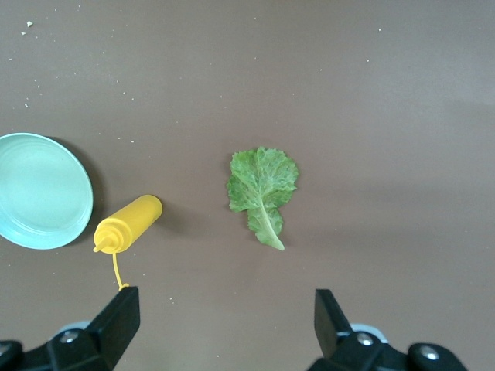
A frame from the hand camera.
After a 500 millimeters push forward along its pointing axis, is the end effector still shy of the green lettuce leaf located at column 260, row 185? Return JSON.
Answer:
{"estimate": false}
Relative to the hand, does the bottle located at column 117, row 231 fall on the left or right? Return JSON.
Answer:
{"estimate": "left"}
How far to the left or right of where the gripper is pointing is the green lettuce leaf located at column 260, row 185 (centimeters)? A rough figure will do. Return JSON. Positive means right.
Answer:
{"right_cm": 3}
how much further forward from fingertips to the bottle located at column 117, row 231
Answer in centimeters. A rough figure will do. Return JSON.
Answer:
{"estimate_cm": 21}
